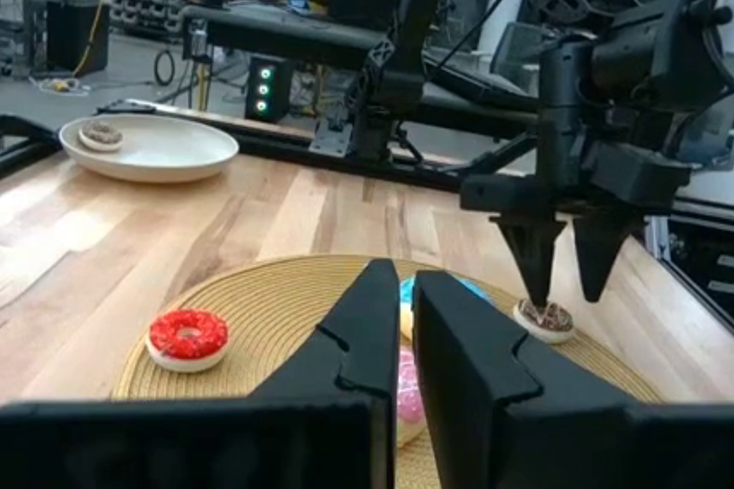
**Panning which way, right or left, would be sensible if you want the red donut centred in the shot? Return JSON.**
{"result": "left"}

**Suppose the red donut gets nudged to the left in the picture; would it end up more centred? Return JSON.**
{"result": "no"}

